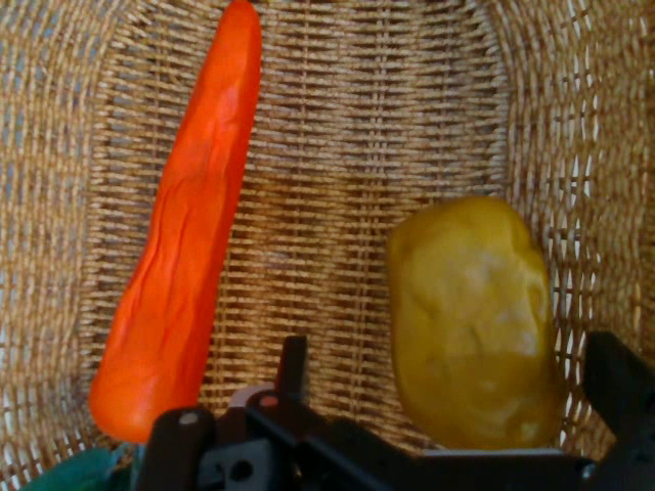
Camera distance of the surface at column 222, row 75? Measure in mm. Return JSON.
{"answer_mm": 236}
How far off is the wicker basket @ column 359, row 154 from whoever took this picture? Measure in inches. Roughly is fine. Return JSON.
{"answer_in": 10}
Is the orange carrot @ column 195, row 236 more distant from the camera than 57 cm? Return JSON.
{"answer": false}
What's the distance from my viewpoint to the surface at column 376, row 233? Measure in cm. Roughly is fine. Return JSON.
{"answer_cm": 25}
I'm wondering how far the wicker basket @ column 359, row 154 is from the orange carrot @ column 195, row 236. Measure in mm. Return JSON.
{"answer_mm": 75}
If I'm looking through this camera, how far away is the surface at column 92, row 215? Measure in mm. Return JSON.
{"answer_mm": 262}
